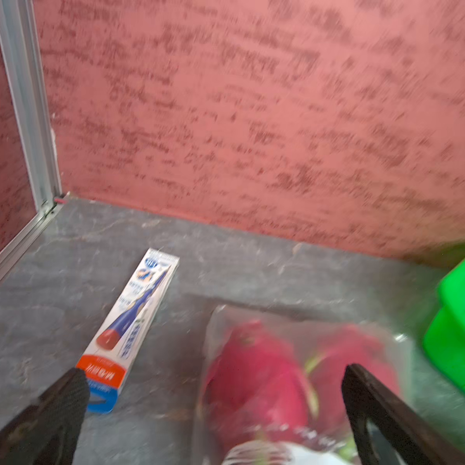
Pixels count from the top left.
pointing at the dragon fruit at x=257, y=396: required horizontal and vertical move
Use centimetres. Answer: Right 3.2 centimeters, then down 10.3 centimeters.
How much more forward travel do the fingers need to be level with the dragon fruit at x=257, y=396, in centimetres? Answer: Roughly 5.9 centimeters.
